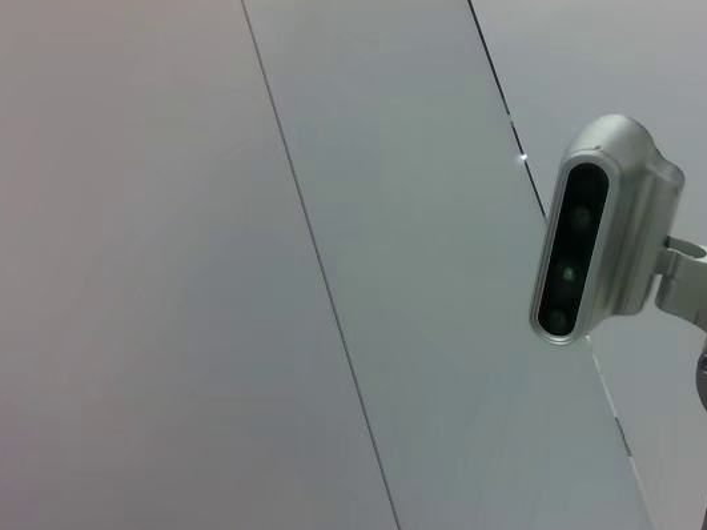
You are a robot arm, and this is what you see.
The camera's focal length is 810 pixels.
Prompt: Where along the depth axis is the point at (304, 476), counting from the camera?
a: 27 centimetres b: 53 centimetres
Response: b: 53 centimetres

Prompt: The point at (655, 13) — depth?
a: 55 centimetres b: 27 centimetres c: 78 centimetres d: 38 centimetres
Response: c: 78 centimetres

Prompt: The point at (84, 336) and the point at (687, 462): which of them is farther from the lens?
a: the point at (687, 462) b: the point at (84, 336)
Response: a: the point at (687, 462)

